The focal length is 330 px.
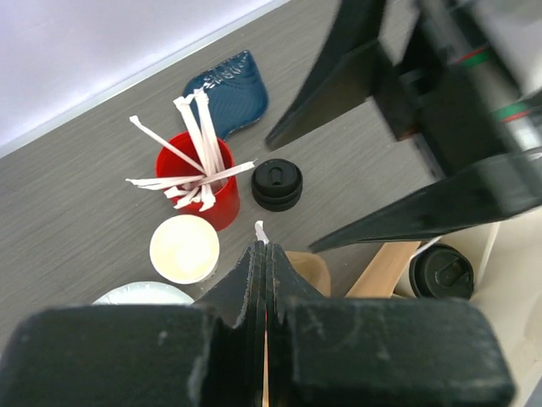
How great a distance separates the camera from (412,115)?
0.565 ft

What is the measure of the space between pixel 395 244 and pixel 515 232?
5.88 inches

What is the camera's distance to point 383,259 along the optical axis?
50.8 centimetres

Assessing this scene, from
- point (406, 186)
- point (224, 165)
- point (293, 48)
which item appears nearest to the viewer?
point (224, 165)

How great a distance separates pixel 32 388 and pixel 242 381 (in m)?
0.040

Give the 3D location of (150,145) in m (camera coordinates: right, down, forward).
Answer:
(-0.228, -0.112, 0.624)

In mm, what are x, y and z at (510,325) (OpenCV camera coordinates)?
(247, 124, 340)

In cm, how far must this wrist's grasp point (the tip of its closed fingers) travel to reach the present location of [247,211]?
43.9

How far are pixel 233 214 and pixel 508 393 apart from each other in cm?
53.0

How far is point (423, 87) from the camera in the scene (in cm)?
16.8

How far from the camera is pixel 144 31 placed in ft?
2.088

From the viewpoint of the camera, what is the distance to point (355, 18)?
0.152 meters

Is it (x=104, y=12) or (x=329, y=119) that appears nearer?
(x=329, y=119)

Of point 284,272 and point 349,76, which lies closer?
point 284,272

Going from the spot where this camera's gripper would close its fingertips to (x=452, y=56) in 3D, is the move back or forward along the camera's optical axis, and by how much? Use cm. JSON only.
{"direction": "back", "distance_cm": 2.2}

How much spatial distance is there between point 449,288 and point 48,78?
0.729 m

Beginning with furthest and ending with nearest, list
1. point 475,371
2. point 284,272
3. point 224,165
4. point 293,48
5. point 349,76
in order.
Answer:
point 293,48 → point 224,165 → point 349,76 → point 284,272 → point 475,371

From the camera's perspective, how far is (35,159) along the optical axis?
0.605 m

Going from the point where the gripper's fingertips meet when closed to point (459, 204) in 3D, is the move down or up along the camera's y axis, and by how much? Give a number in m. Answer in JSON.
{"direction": "up", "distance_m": 0.018}

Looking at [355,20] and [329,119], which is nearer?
[355,20]

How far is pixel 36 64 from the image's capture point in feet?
1.834

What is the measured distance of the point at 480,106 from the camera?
12.2 centimetres

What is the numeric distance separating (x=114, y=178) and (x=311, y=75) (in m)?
0.511

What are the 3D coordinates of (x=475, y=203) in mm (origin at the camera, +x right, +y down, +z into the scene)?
(78, -1, 127)

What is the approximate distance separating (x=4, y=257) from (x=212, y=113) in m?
0.430

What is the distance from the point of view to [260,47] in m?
0.716

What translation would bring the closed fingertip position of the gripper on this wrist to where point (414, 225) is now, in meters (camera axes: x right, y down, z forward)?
(0.072, -0.008, 0.009)
